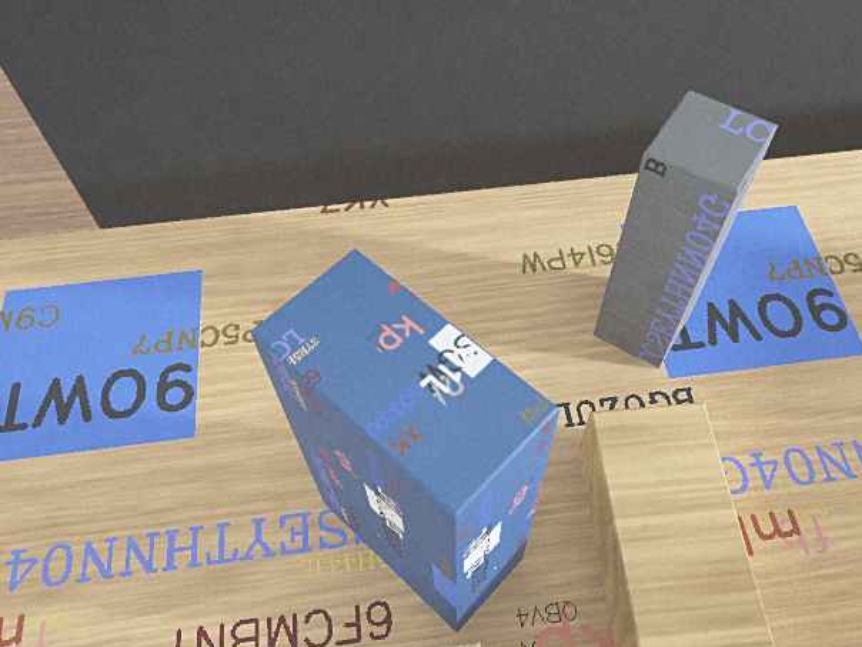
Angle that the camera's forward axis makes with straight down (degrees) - 33°
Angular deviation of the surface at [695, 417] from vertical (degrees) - 90°
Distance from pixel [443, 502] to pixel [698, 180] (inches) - 5.6 inches
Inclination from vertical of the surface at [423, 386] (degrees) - 90°
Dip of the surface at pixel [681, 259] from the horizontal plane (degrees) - 90°
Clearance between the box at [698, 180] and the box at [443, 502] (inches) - 3.9 inches
